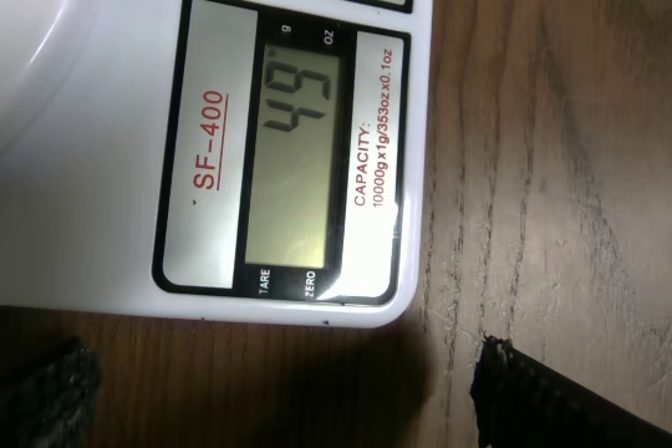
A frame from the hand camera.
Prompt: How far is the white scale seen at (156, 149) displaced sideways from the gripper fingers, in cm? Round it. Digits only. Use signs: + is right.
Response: -3

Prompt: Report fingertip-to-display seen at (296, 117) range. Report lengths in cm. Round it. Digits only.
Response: 6

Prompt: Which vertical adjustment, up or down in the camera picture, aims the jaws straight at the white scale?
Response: up

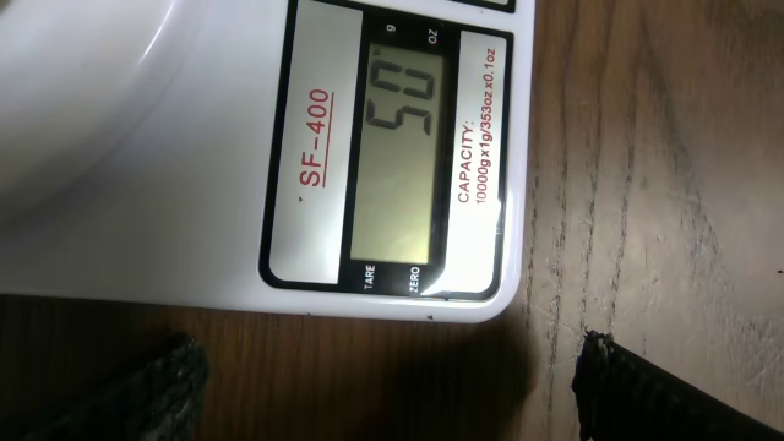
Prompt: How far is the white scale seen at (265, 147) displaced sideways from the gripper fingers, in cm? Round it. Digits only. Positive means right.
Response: -3

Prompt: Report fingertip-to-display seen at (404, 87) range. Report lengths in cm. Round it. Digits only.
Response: 7

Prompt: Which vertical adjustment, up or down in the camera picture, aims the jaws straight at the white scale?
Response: up

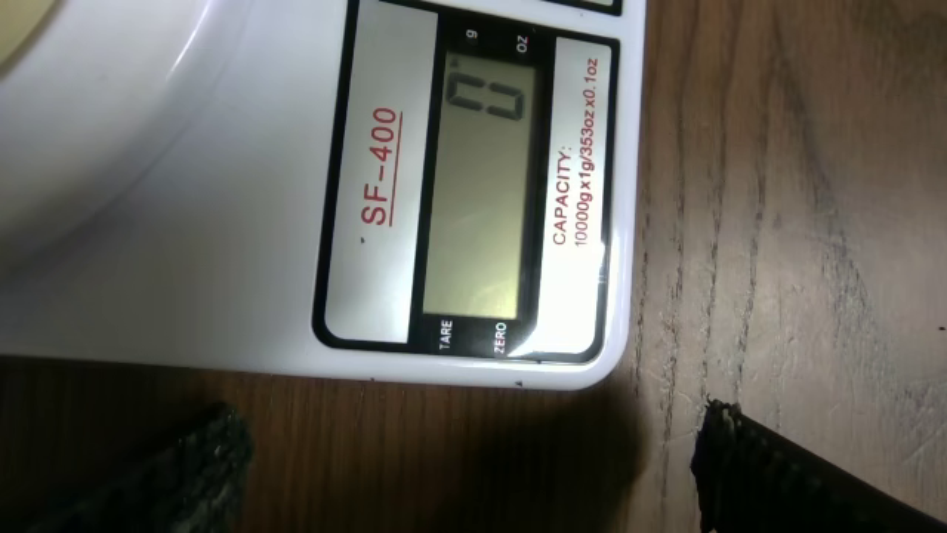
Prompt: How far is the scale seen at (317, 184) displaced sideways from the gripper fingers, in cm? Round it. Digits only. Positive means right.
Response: -3

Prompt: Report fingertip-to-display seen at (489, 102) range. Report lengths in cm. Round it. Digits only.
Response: 7

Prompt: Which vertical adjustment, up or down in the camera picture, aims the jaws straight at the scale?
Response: up

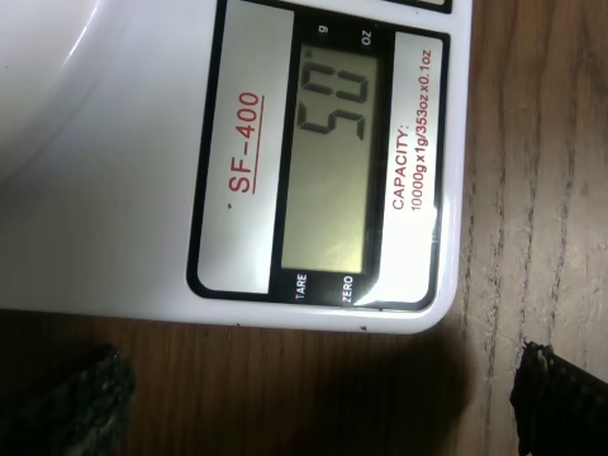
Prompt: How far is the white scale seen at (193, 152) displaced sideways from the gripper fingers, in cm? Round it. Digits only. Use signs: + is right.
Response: -3

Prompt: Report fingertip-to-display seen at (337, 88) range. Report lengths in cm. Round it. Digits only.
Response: 7

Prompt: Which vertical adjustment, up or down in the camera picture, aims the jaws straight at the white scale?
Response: up

